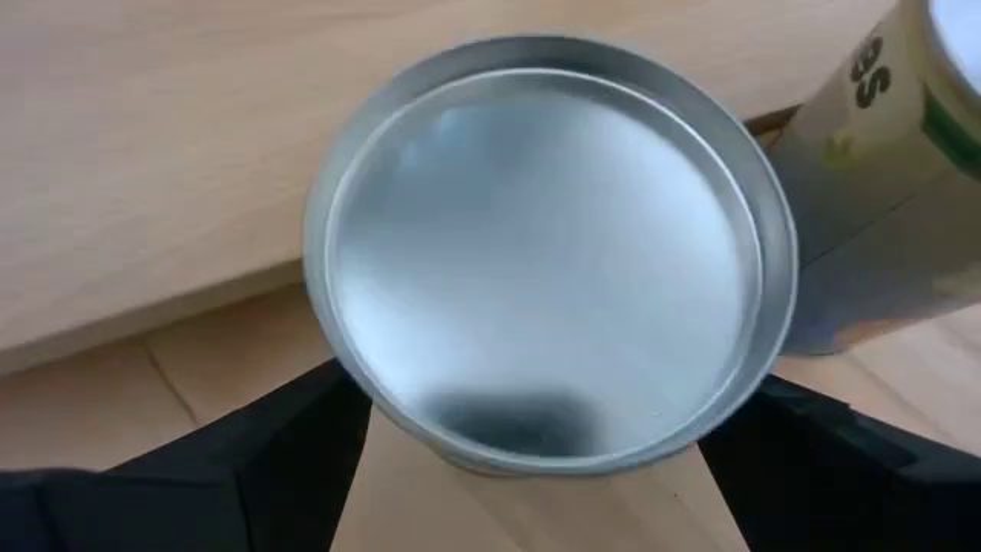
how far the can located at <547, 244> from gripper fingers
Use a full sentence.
The can located at <547, 244> sits 37 millimetres from the gripper's fingertips.
